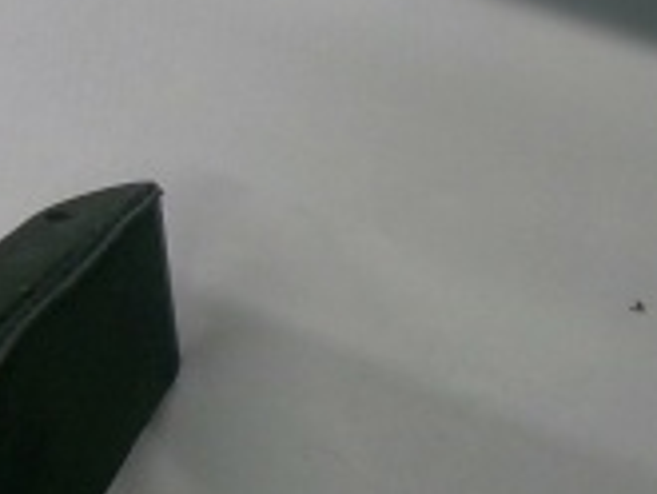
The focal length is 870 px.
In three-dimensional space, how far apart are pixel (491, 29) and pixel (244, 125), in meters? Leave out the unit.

0.036

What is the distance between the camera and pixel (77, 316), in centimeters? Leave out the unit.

7.3

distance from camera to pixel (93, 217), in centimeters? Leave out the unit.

8.1

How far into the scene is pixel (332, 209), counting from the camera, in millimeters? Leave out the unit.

112

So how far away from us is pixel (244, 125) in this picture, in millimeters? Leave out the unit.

118

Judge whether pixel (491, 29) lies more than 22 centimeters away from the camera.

Nope.

